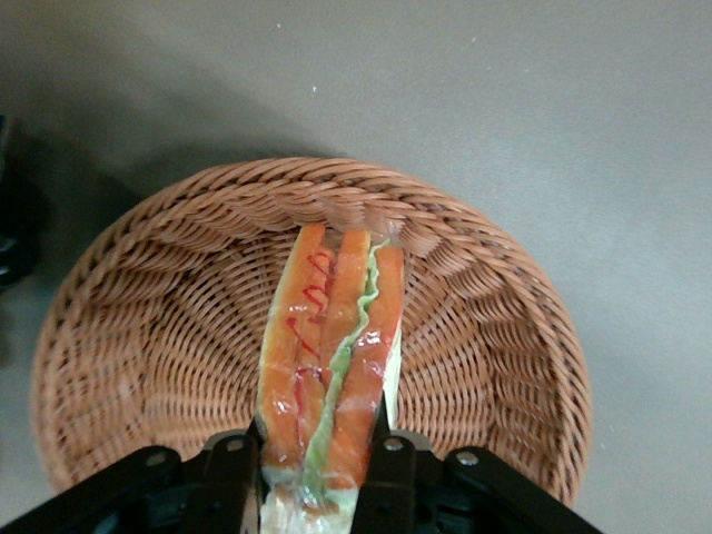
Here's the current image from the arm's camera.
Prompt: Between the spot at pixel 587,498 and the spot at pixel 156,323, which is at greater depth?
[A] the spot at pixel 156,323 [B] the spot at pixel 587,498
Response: B

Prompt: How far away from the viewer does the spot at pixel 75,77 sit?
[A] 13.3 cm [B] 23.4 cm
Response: B

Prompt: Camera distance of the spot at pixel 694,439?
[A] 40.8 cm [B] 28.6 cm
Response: B

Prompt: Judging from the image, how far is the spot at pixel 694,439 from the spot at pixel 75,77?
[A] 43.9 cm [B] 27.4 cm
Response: A

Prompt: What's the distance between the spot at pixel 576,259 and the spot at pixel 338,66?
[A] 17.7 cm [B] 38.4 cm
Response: A

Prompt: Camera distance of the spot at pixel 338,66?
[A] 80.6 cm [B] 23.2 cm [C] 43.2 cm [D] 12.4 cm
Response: B

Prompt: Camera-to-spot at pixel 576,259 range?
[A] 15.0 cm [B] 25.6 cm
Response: B

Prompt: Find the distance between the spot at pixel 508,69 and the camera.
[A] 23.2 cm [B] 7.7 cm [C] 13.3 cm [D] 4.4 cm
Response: A

